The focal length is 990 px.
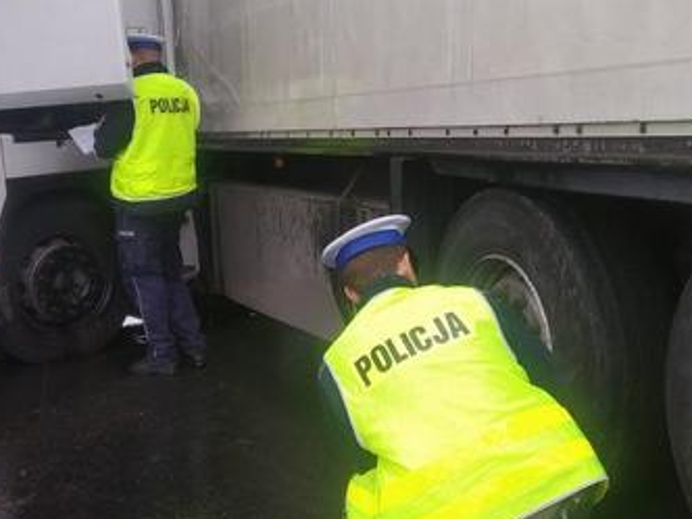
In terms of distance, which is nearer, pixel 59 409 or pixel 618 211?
pixel 618 211

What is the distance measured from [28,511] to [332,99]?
2026 mm

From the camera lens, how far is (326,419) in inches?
179

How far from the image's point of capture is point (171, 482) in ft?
12.9

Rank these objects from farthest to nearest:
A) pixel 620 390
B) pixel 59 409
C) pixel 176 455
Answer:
pixel 59 409
pixel 176 455
pixel 620 390

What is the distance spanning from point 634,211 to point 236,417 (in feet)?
7.59

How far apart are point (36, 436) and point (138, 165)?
153 cm

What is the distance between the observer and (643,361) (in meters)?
2.97

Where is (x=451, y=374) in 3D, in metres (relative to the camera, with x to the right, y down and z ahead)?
(0.25, 0.27, 2.38)

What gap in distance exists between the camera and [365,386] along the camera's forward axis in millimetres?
2444

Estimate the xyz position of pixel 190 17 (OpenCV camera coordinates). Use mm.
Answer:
(-961, -1496, 6021)

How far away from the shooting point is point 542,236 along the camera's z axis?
10.2 ft

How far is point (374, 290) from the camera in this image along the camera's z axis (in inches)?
102

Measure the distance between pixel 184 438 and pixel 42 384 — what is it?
1404mm

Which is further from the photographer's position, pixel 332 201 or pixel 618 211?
pixel 332 201

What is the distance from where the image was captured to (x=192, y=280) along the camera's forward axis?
662 cm

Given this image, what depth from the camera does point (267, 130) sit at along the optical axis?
5.07m

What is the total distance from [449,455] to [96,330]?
13.3 ft

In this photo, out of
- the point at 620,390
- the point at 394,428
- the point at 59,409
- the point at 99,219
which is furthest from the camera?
the point at 99,219

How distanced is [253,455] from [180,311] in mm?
1720

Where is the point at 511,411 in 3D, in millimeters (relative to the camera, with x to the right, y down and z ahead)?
(393, 359, 2379)

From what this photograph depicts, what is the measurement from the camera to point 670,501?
3383mm

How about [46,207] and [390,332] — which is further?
[46,207]
